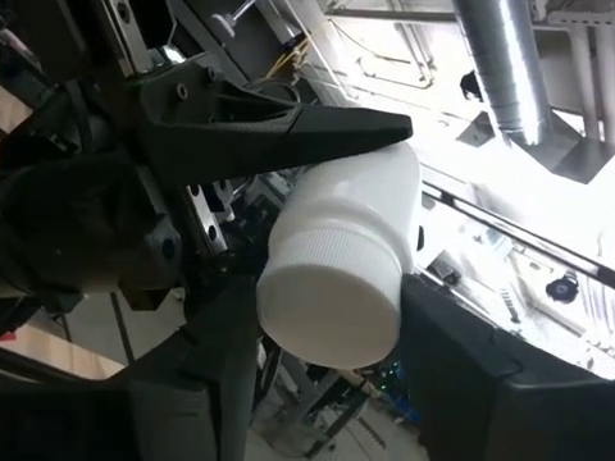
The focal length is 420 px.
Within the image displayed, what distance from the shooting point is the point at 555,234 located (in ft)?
9.843

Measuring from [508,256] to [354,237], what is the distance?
423.9 centimetres

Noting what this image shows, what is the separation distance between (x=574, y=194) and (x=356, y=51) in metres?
2.088

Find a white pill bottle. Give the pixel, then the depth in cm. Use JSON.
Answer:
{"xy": [338, 272], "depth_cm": 8.5}

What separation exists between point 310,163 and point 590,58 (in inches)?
98.89

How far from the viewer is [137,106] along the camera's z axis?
109 millimetres

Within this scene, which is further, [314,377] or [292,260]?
[314,377]

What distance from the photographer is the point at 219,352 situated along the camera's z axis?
0.215 ft

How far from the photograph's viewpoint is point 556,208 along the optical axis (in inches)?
110.51

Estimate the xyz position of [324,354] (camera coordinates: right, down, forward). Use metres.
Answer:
(0.004, 0.029, 0.099)

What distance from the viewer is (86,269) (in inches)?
5.34

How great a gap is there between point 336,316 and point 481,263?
4440mm

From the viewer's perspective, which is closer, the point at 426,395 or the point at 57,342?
the point at 426,395

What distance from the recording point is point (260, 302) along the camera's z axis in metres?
0.092

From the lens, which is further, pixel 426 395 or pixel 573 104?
pixel 573 104

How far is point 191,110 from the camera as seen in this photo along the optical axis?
0.121 meters

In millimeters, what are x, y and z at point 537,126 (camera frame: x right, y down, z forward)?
(1276, -580, 2344)

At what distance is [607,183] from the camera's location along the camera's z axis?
2.409 metres
